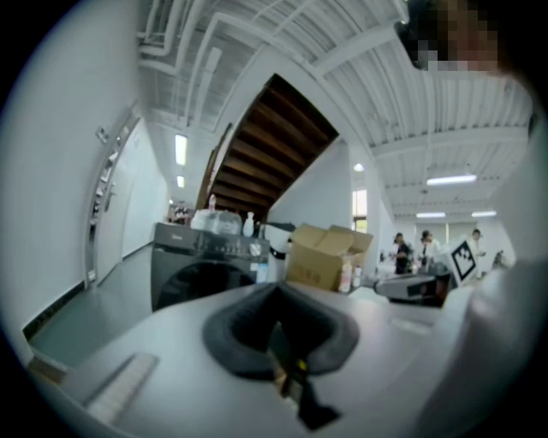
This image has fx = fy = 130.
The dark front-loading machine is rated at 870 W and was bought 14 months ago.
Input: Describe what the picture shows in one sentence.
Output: A wide-angle view of a white indoor space shows a pale work surface, a dark front-loading machine, an open cardboard box, bottles, a brown staircase and several people in the background.
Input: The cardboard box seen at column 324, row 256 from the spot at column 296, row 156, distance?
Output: 1.59 m
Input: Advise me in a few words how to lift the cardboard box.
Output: Support it from underneath with both hands.
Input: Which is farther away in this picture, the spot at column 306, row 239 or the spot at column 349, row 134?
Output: the spot at column 349, row 134
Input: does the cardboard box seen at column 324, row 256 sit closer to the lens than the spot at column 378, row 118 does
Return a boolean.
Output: true
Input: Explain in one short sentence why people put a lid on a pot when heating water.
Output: A lid traps heat, so the water boils sooner.
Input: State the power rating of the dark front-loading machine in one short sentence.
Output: The machine is rated at 870 W.
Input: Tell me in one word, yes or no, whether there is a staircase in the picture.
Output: Yes
